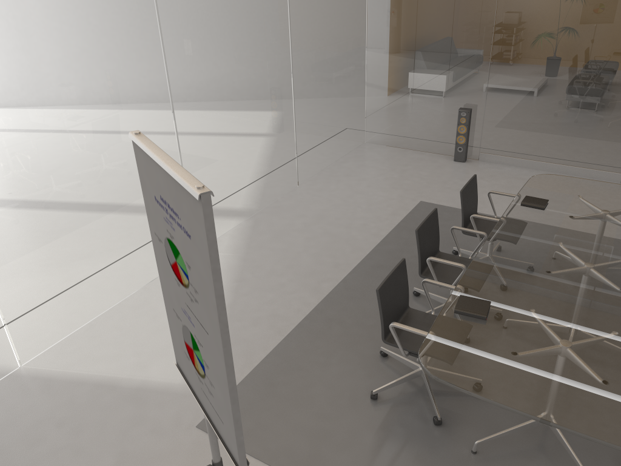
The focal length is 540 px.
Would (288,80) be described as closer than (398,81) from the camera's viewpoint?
Yes

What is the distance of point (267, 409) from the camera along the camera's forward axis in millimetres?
3482

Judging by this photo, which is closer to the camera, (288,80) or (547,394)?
(547,394)

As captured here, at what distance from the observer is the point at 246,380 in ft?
12.2

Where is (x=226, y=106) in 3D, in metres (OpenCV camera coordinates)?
(-0.82, -1.23, 5.24)

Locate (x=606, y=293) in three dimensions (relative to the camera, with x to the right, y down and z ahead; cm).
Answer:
(179, 37, 325)

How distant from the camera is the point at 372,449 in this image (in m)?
3.18

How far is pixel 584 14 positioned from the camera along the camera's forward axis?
593 cm

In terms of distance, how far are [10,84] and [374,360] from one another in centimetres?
305

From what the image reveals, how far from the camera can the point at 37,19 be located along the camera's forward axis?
349 cm

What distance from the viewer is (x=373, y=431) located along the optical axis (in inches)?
130

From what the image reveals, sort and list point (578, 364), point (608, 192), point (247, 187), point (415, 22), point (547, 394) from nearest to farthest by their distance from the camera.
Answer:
1. point (547, 394)
2. point (578, 364)
3. point (608, 192)
4. point (247, 187)
5. point (415, 22)

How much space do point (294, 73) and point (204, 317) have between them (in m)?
4.87

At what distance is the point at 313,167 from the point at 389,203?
1.26 m

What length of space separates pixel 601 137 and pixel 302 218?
368 centimetres

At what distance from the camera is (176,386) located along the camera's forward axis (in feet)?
12.2

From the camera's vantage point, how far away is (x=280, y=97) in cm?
599

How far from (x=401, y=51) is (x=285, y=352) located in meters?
4.84

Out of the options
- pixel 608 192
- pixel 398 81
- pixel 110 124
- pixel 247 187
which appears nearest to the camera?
pixel 110 124

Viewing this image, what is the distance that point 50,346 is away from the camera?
13.5ft

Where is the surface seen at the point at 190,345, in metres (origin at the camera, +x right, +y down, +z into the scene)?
(-0.45, 0.42, 2.03)

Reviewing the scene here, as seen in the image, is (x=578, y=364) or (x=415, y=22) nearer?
(x=578, y=364)

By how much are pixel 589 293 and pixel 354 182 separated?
3.82 meters
